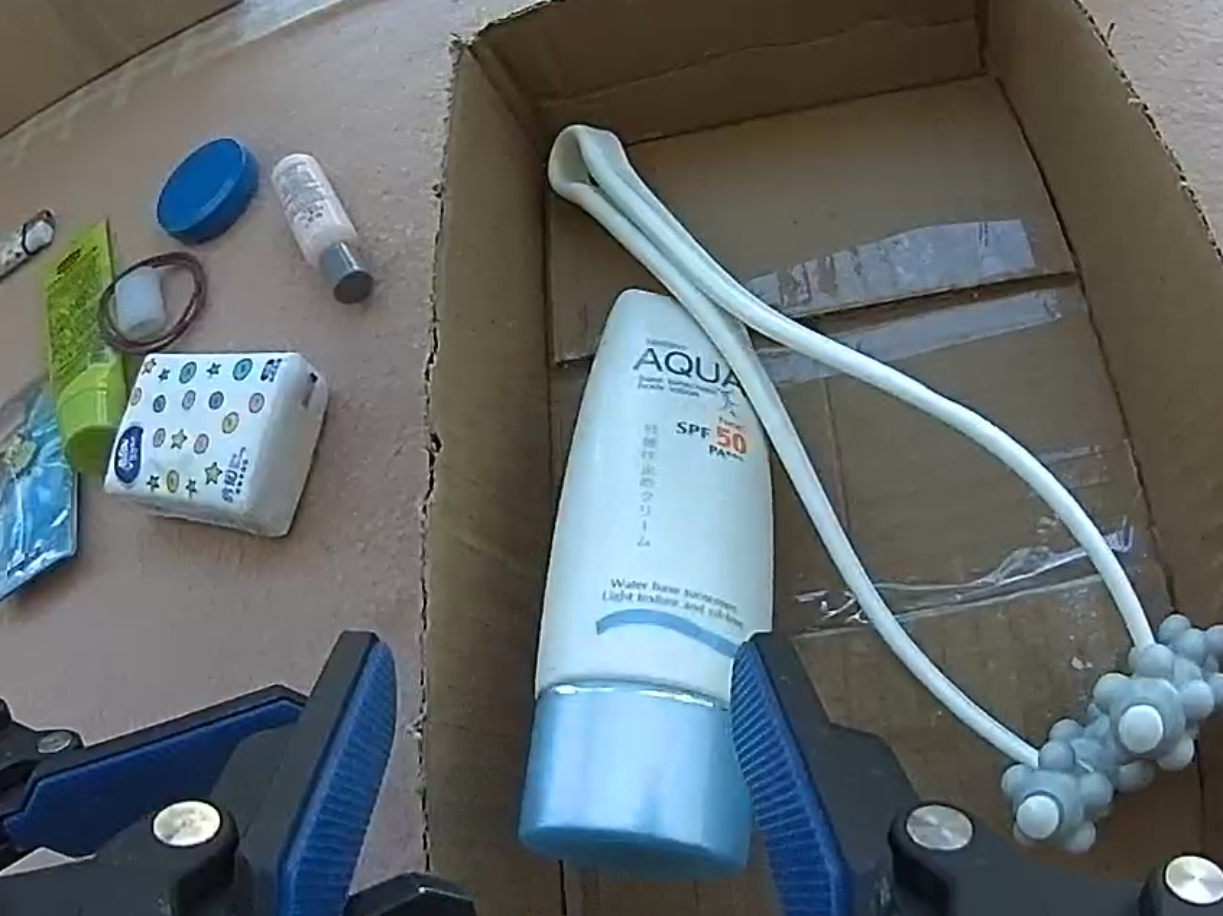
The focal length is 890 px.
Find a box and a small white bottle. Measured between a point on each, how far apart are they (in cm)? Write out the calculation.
Box: pixel (897, 123), depth: about 25.2 cm
Small white bottle: pixel (664, 520), depth: about 18.3 cm
Difference across the image: about 14.1 cm
Depth difference = 25.2 - 18.3 = 6.9 cm
Distance = sqrt(difference across the image^2 + depth difference^2) = sqrt(14.1^2 + 6.9^2) = 15.7 cm
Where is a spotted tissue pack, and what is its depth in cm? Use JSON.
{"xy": [213, 442], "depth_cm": 26.6}
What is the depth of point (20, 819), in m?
0.121
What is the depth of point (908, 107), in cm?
25.2
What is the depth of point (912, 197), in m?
0.241
